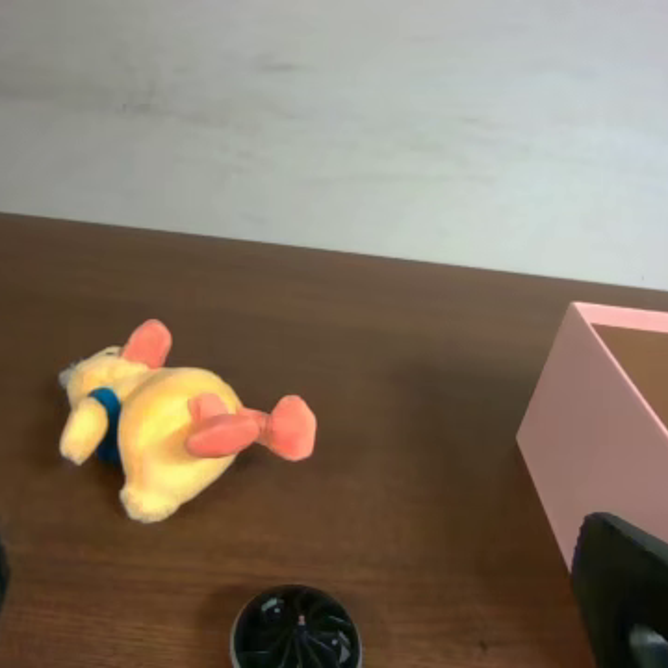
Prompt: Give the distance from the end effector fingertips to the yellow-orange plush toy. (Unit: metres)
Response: Approx. 0.209 m.

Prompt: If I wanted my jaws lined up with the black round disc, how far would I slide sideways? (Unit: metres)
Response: 0.003 m to the right.

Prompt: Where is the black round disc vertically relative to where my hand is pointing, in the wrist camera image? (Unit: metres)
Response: 0.139 m down.

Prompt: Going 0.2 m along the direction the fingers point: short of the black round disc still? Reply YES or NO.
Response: NO.

